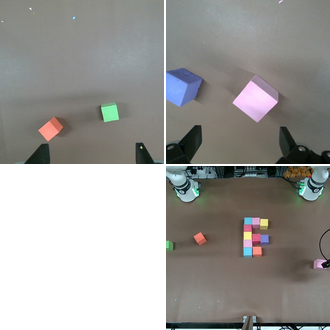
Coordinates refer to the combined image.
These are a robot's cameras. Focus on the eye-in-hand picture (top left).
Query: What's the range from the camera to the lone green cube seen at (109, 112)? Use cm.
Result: 56 cm
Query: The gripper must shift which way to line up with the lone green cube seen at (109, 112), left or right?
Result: Right
